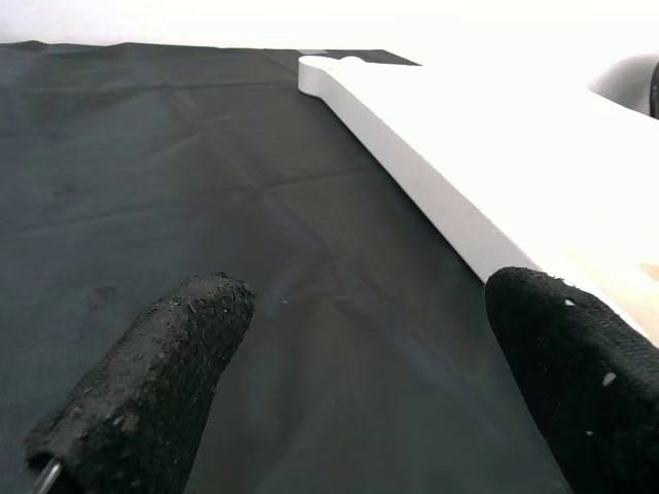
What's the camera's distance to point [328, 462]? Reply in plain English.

From where the picture was taken, point [328, 462] is about 17.5 cm away.

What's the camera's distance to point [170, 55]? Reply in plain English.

From where the picture was taken, point [170, 55] is about 55.5 cm away.

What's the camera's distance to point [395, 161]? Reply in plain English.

From where the picture was taken, point [395, 161] is about 37.1 cm away.

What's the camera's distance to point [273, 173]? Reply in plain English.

From where the picture was taken, point [273, 173] is about 36.2 cm away.

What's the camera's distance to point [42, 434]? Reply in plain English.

From where the picture was taken, point [42, 434] is about 5.3 cm away.

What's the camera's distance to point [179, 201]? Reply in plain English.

From where the picture was taken, point [179, 201] is about 30.3 cm away.

